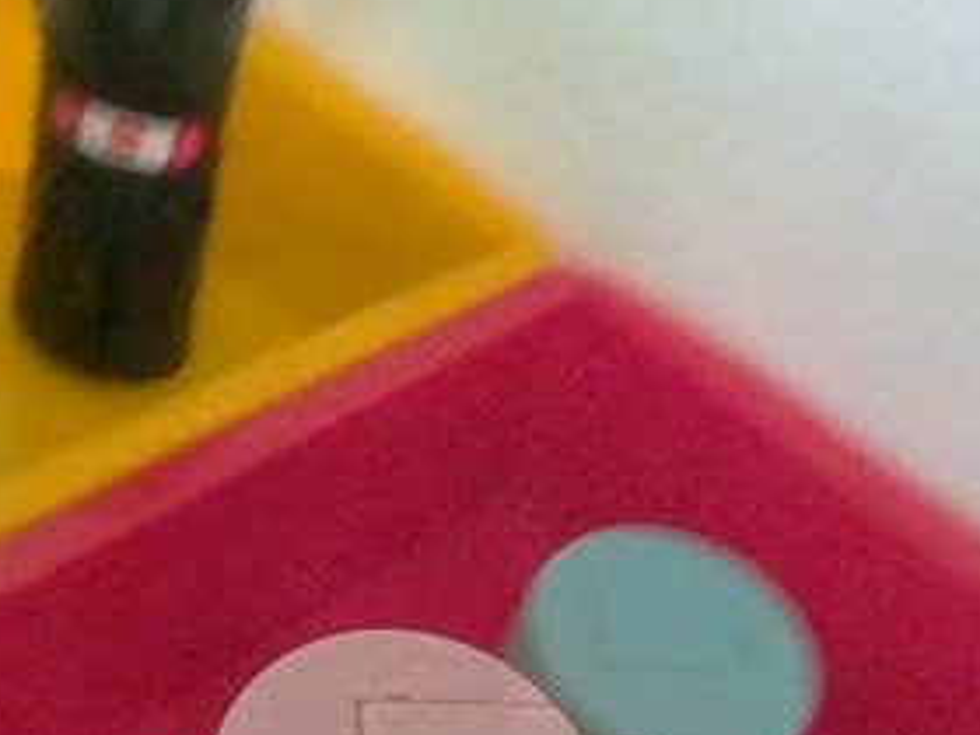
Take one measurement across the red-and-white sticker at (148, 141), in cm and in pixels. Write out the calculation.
True span ≈ 3.5 cm
Endpoints: (49, 116), (204, 156)
Span in pixels = √((204 − 49)² + (156 − 116)²) = 160 px
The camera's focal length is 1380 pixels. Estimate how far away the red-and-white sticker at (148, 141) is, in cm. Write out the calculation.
Distance = focal length × true span / span in pixels = 1380 × 3.5 / 160 = 30.2 cm
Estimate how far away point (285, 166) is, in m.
0.358
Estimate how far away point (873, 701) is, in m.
0.295
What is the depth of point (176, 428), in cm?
25.7
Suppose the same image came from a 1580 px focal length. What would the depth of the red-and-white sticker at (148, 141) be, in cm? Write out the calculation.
Distance = focal length × true span / span in pixels = 1580 × 3.5 / 160 = 34.6 cm
